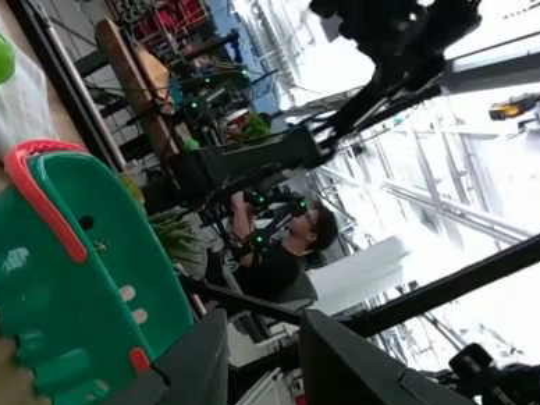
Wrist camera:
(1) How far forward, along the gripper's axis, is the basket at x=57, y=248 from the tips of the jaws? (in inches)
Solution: 6.8 in.
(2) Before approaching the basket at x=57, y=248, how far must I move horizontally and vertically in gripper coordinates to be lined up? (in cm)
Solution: Left: 11.9 cm and down: 3.8 cm.
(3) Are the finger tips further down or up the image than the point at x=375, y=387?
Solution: Up.
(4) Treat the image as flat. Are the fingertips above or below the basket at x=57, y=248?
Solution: Below.
